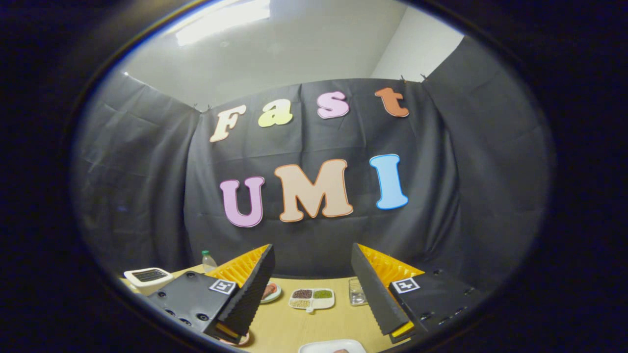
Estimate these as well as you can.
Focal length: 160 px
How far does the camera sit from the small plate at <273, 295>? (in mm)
464
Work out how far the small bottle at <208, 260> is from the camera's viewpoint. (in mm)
444
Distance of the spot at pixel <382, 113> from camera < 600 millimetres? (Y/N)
N
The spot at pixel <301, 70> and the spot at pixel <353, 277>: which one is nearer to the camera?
spot at pixel <353, 277>
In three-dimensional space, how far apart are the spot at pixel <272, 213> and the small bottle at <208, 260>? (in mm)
423
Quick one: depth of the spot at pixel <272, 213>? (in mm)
787
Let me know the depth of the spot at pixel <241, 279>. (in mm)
76
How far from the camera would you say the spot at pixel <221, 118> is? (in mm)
901
